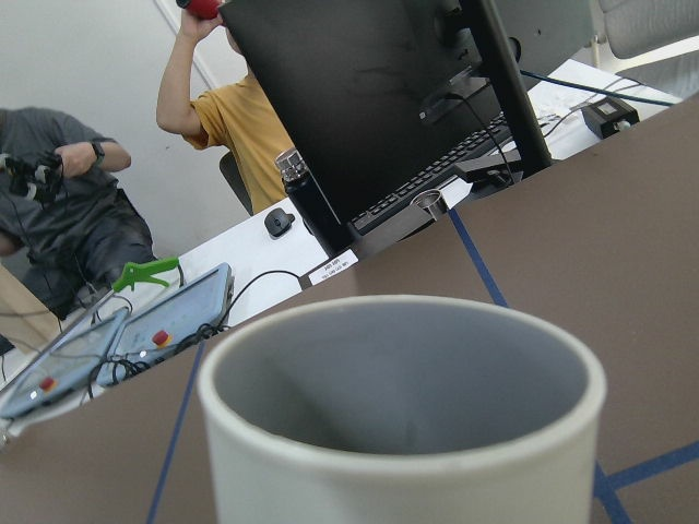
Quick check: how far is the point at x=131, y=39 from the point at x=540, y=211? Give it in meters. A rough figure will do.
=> approx 2.24 meters
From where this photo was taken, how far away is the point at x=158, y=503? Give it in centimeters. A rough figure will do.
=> Close to 51 centimeters.
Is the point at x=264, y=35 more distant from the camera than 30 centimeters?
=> Yes.
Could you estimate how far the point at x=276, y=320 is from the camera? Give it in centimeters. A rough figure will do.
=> Around 13 centimeters.
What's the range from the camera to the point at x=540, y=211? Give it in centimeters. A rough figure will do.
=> Its depth is about 57 centimeters.
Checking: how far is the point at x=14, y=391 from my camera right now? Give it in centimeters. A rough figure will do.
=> I'd estimate 118 centimeters.
